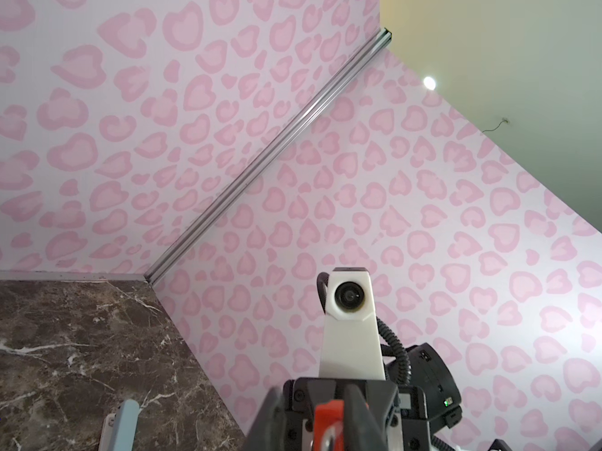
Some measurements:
1. Less than 370 millimetres between the lens and the surface at <138, 208>?
no
2. Less than 500 millimetres between the lens and the surface at <423, 288>?
no
3. Less than 2000 millimetres between the lens and the surface at <341, 175>?
yes
4. Less than 1000 millimetres between the lens and the surface at <442, 260>?
yes
5. Less than 300 millimetres between the lens and the surface at <77, 348>?
no
6. Less than 300 millimetres between the lens and the surface at <146, 197>?
no
